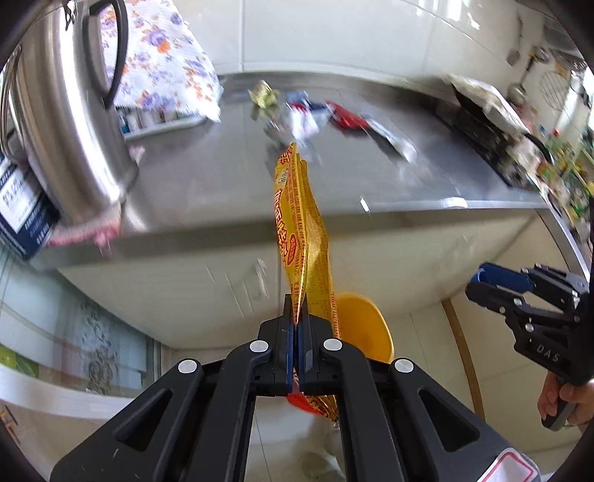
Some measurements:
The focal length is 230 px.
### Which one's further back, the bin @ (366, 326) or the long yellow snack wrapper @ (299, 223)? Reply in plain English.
Farther: the bin

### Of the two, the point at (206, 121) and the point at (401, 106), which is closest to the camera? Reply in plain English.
Going with the point at (206, 121).

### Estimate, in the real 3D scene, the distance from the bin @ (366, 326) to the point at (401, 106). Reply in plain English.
About 65.0 cm.

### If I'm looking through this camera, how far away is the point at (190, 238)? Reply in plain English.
23.2 cm, roughly.

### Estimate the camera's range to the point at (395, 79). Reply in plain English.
The point at (395, 79) sits about 55.3 cm away.

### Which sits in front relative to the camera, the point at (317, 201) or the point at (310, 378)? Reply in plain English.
It looks like the point at (310, 378) is nearer.

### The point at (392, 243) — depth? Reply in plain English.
Estimated at 35.1 cm.

